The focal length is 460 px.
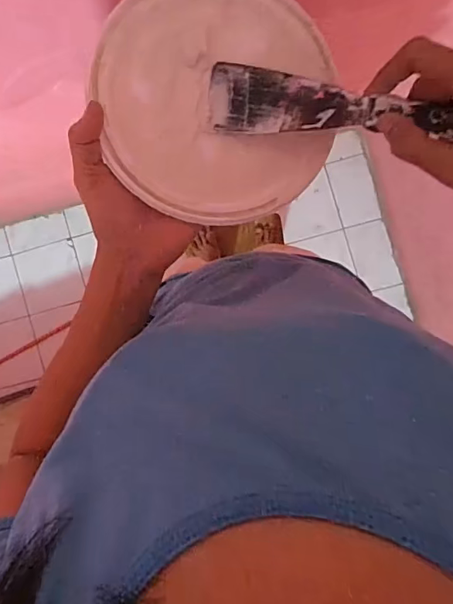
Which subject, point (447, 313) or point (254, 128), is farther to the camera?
point (447, 313)

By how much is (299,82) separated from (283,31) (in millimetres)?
51

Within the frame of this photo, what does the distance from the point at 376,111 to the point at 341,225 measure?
2017 millimetres

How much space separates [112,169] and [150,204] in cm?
3.5

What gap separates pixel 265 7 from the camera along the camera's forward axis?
0.301 metres

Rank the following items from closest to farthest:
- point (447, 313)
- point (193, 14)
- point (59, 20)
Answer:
point (193, 14) → point (59, 20) → point (447, 313)

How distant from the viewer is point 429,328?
2092mm

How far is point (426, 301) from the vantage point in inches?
82.71

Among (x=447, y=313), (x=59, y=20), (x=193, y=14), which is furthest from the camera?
(x=447, y=313)

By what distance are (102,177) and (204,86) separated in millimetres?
97

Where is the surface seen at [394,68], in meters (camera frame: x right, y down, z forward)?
(0.102, -0.146, 0.271)

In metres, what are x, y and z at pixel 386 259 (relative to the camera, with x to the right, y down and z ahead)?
(0.722, -0.237, 2.223)

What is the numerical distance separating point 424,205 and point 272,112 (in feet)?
5.904

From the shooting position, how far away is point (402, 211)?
2.080 metres

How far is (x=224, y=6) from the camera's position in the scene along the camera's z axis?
29.1 cm

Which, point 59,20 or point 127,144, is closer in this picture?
point 127,144

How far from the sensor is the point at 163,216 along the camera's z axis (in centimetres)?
30.7

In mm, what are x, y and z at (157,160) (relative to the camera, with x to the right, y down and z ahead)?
(-48, -101, 299)

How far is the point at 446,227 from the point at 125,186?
1.787 meters

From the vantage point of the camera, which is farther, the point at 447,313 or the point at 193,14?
the point at 447,313

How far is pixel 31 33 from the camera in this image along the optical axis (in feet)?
1.251

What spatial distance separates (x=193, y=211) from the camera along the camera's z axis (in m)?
0.310

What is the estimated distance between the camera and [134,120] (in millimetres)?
290
